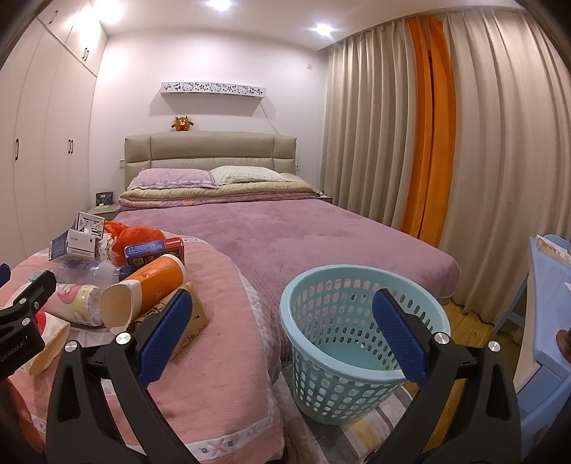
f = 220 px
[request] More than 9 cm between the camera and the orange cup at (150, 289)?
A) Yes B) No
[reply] A) Yes
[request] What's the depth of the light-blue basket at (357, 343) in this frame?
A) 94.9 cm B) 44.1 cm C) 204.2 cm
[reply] B) 44.1 cm
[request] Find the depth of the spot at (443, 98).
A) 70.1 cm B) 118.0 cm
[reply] B) 118.0 cm
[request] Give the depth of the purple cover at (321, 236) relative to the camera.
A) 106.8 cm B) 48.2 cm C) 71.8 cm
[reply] A) 106.8 cm
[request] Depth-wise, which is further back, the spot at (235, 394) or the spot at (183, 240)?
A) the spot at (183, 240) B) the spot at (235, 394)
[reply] A) the spot at (183, 240)
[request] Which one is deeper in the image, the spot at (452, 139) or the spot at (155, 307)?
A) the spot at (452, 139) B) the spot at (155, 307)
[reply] A) the spot at (452, 139)
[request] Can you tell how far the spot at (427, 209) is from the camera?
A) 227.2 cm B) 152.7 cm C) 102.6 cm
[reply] B) 152.7 cm
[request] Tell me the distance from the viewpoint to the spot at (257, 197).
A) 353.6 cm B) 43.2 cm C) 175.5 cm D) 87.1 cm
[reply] C) 175.5 cm
